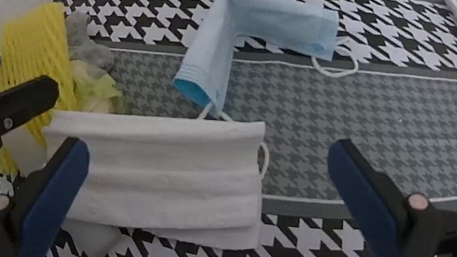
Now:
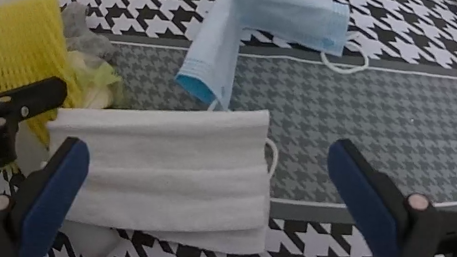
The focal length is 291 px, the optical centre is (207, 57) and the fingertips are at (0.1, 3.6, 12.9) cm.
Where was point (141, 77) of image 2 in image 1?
[139, 82]
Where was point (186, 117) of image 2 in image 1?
[181, 123]
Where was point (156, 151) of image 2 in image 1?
[153, 153]
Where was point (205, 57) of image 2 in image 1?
[200, 63]
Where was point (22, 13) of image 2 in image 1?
[28, 22]
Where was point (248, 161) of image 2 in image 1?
[241, 162]
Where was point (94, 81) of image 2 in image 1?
[95, 90]
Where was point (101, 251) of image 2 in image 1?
[103, 247]
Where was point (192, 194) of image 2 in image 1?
[189, 193]
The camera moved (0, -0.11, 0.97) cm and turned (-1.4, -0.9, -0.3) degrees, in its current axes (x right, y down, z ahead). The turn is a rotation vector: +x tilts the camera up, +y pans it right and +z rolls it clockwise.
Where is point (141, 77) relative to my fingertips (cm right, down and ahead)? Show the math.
Same point in image 1: (139, 82)
Lens distortion: small
Corrected for the turn = (139, 82) rotated by (1.4, 0.9, 0.3) degrees = (144, 74)
Shift in x = 144 - 141 = 3 px, too small to triangulate
Depth ≈ 20.8 cm
Right of the camera = (x - centre x) × depth / focal length = (141 - 207) × 20.8 / 291 = -4.7 cm
Down from the camera = (y - centre y) × depth / focal length = (77 - 57) × 20.8 / 291 = 1.4 cm
From the fingertips = (right, down, depth) - fingertips = (-4.7, 1.4, 20.8) - (0.1, 3.6, 12.9) = (-4.8, -2.2, 7.9) cm
Would closing now pinch that exact spot? no
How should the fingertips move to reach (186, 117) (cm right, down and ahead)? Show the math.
Same point in image 1: (181, 123)
Lens distortion: small
Corrected for the turn = (181, 123) rotated by (1.4, 0.9, 0.3) degrees = (185, 115)
Shift in y = 115 - 117 = -2 px, too small to triangulate
Depth ≈ 13.6 cm
Right of the camera = (x - centre x) × depth / focal length = (186 - 207) × 13.6 / 291 = -1.0 cm
Down from the camera = (y - centre y) × depth / focal length = (117 - 57) × 13.6 / 291 = 2.8 cm
From the fingertips = (right, down, depth) - fingertips = (-1.0, 2.8, 13.6) - (0.1, 3.6, 12.9) = (-1.1, -0.8, 0.7) cm
Would closing now pinch that exact spot? maybe
